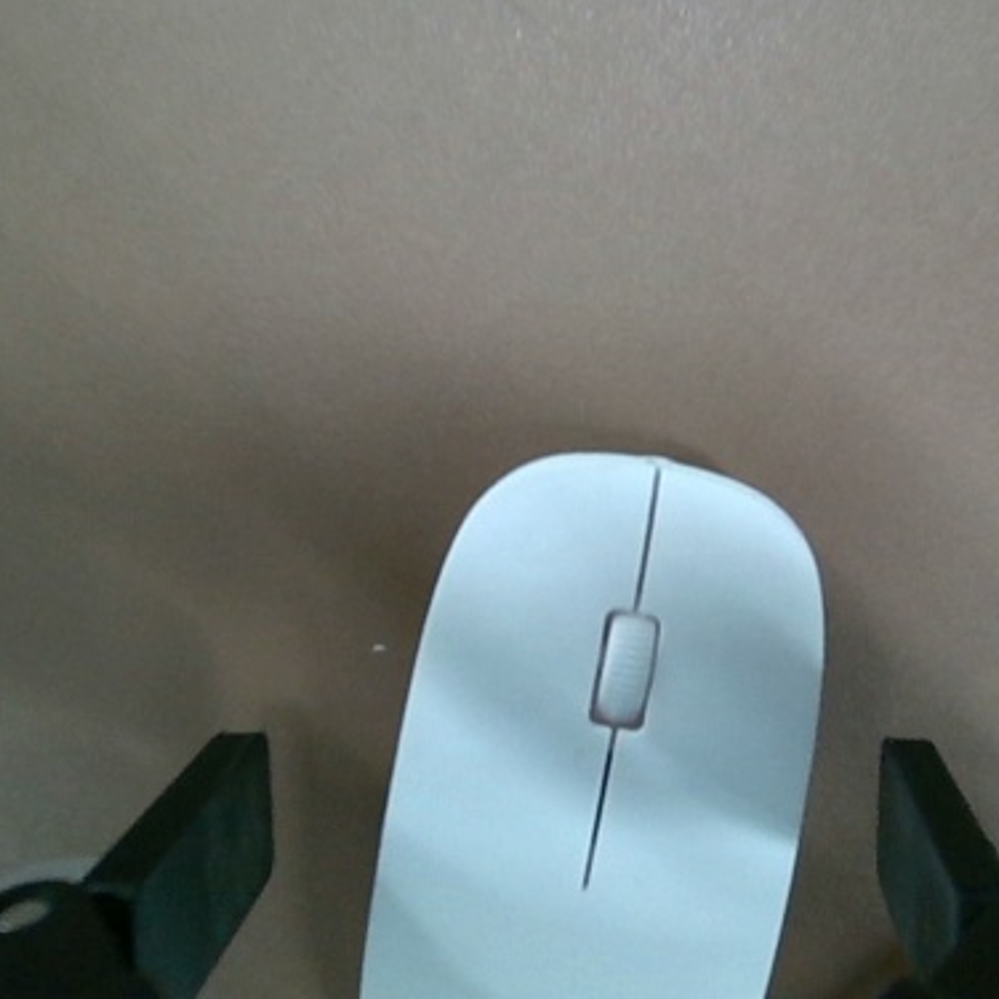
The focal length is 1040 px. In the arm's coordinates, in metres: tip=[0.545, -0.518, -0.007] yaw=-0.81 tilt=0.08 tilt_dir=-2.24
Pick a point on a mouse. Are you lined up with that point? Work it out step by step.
Mouse: pixel (595, 800)
Spot straight below the gripper: (577, 761)
Offset right in the picture ≈ 0.004 m
Offset up in the picture ≈ 0.006 m (measured in the arm's xy plane; from this camera angle, the point appears below the landing spot)
Picture right, in the arm's axes = (cos(yaw), sin(yaw)) = (cos(-0.81), sin(-0.81)) = (0.689, -0.724)
Picture up, in the arm's axes = (-sin(yaw), cos(yaw)) = (0.724, 0.689)
Move = offset right × picture right + offset up × picture up = 0.004 × (0.689, -0.724) + 0.006 × (0.724, 0.689) = (0.007, 0.001) m
Goal = tip + move = (0.545, -0.518) + (0.007, 0.001) = (0.552, -0.517) m
Distance to move = √(0.007² + 0.001²) = 0.007 m
Lined up (within 0.02 m)? 0.007 < 0.02, so yes
